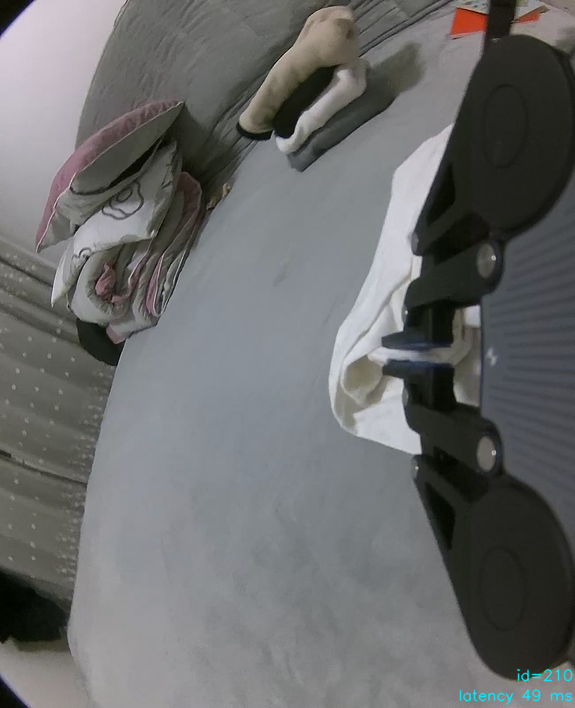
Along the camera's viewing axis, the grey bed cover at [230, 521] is 10 inches out.
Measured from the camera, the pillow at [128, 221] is 28 inches away.
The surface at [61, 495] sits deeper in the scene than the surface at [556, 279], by 60 inches.
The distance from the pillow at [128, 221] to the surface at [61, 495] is 75 inches.
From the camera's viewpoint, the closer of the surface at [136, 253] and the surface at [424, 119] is the surface at [424, 119].
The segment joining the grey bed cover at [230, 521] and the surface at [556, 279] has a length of 11 inches.
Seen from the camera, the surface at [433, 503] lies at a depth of 3 inches.
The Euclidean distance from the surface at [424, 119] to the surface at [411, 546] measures 15 inches.
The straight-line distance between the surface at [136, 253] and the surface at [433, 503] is 37 inches.
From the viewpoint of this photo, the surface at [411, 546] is 5 inches away.
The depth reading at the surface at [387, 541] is 6 inches.
